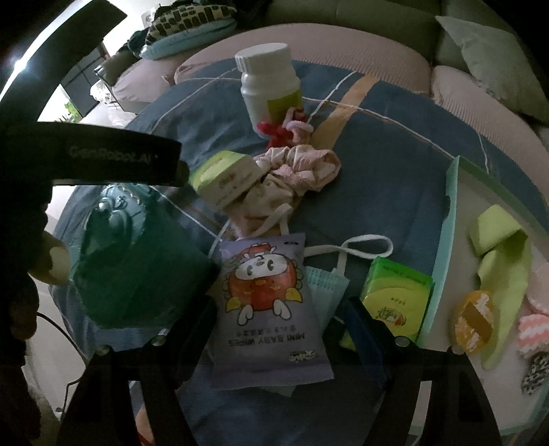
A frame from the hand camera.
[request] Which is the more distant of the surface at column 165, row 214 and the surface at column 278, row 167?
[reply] It would be the surface at column 278, row 167.
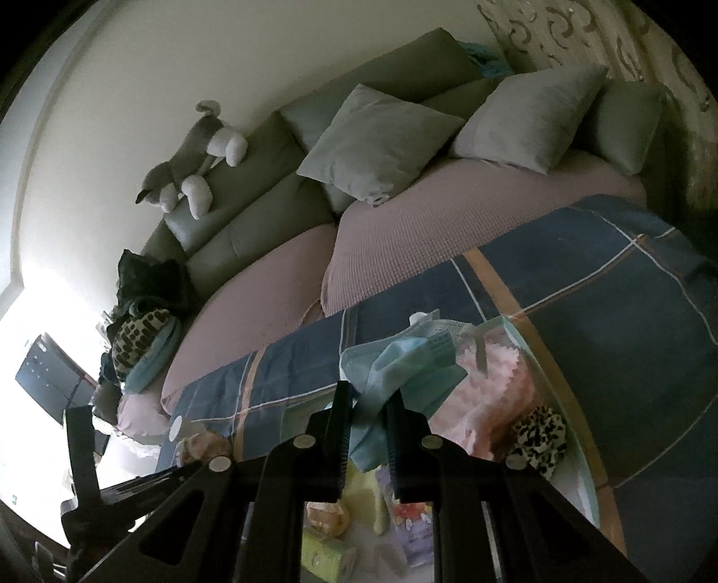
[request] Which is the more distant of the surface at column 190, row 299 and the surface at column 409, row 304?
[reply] It would be the surface at column 190, row 299.
